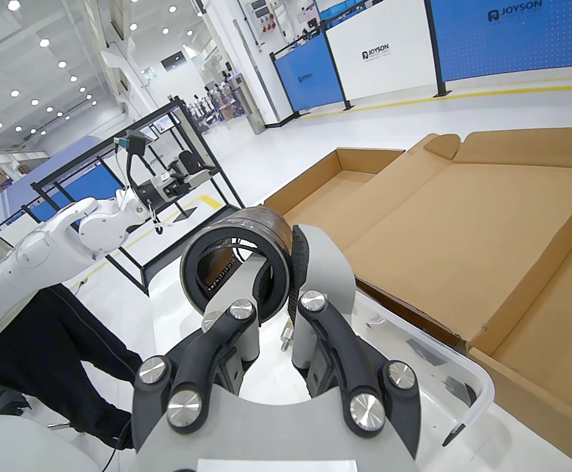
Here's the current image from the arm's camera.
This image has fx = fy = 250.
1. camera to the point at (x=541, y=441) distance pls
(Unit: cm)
18.2 centimetres from the camera.
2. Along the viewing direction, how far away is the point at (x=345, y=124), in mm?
The point at (x=345, y=124) sits about 3193 millimetres away.
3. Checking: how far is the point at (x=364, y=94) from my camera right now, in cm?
342.5 centimetres.
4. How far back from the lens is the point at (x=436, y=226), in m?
It's 0.351 metres away.
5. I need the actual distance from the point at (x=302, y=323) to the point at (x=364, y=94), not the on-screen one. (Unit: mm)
approx 3987 millimetres
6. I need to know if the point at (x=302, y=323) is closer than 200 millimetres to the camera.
Yes
